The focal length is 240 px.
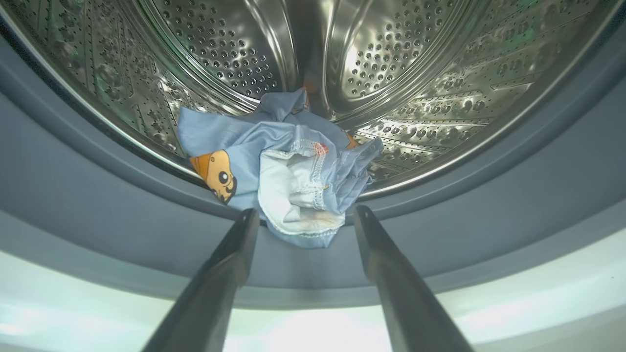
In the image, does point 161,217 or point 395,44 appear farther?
point 395,44

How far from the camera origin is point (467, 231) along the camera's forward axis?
0.429 feet

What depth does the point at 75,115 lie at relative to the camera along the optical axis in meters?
0.109

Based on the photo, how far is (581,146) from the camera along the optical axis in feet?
0.349

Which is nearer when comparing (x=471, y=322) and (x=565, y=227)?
(x=565, y=227)

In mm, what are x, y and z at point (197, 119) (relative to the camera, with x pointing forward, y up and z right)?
(163, 35, -79)

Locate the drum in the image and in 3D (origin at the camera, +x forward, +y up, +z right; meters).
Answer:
(391, 54), at (0.363, 0.176, 0.119)

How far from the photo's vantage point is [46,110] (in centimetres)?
9.7

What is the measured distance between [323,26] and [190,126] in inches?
9.85

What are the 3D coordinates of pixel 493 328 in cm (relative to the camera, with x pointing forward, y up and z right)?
(15.7, -10.8, 12.3)

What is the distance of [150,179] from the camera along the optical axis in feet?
0.441

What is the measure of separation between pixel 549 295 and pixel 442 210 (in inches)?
3.22

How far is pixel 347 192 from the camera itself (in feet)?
0.531

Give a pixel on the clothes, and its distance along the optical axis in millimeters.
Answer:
(288,162), 156 millimeters

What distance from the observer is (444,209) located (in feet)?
0.478

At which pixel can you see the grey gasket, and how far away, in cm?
(97, 196), 10.8 cm

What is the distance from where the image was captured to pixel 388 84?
391 mm

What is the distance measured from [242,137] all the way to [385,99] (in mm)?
308

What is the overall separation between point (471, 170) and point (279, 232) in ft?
0.404

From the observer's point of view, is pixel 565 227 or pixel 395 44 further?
pixel 395 44
